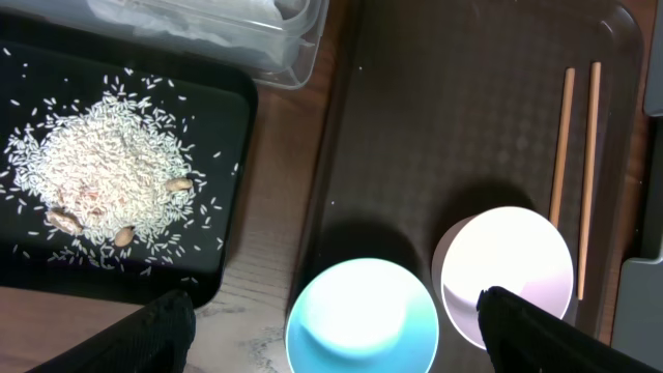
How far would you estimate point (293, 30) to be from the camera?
202 mm

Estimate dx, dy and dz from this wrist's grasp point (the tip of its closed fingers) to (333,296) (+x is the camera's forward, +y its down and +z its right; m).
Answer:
(0.197, 0.062, 0.000)

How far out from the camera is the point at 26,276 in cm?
26.1

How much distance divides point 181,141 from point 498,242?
0.30 metres

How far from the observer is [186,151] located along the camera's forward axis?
0.933ft

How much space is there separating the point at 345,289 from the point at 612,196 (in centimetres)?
29.0

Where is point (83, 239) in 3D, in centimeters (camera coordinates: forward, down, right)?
(27.1, 4.3, -20.4)

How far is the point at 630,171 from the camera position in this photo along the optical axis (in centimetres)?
34.8

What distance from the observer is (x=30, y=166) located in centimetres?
26.6

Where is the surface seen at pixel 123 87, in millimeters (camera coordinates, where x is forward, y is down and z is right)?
(278, -83, -175)

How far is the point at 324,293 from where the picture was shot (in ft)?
0.95

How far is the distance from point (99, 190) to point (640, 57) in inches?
20.89

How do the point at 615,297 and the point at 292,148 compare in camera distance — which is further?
the point at 615,297

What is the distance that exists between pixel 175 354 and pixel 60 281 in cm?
25.2

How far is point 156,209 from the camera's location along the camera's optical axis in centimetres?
28.0

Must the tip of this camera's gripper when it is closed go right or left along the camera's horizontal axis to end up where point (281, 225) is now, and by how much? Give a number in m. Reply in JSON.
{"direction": "left", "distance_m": 0.046}

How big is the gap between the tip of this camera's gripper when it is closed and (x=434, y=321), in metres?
0.20

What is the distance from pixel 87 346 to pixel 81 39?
285mm

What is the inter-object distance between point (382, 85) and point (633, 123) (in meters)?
0.27

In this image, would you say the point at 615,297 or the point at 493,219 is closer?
the point at 493,219

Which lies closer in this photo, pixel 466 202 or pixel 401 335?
pixel 401 335

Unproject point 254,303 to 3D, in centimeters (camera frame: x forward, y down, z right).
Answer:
(29.1, 10.0, -6.9)

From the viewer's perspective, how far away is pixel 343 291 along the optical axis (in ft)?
0.96

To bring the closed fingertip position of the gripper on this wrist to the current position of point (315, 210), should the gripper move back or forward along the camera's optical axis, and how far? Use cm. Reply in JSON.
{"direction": "forward", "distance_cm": 20.4}

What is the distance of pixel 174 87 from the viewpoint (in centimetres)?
28.4
